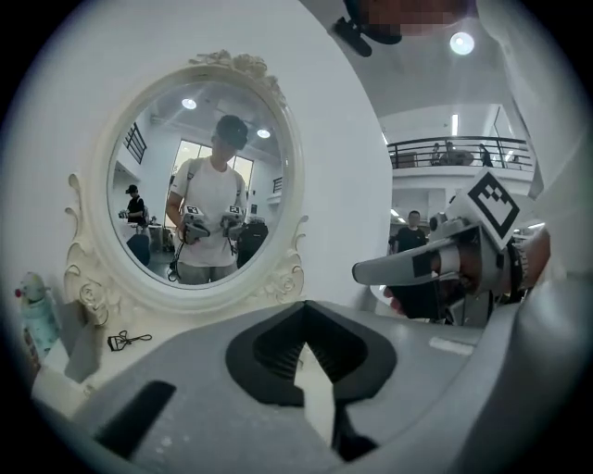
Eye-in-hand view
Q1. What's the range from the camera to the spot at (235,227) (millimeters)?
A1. 357

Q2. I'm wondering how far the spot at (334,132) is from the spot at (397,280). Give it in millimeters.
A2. 707

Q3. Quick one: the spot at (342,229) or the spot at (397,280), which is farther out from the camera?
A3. spot at (342,229)

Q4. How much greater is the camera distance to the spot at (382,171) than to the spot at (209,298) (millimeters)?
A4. 907

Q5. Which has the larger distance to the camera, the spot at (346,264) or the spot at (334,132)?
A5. spot at (346,264)

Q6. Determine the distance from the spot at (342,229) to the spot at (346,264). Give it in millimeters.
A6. 229

